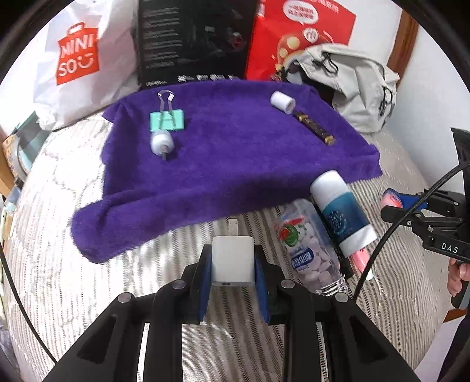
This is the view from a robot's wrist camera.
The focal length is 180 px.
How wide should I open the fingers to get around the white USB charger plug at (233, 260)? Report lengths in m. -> Best guess: 0.025 m.
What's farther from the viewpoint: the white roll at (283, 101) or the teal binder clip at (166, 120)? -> It's the white roll.
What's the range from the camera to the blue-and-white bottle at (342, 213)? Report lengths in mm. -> Roughly 130 mm.
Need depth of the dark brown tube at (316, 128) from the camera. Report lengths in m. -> It's about 0.236 m away.
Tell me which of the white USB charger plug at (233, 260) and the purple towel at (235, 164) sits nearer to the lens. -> the white USB charger plug
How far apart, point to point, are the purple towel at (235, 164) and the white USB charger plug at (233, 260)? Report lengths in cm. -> The distance is about 11.2 cm.
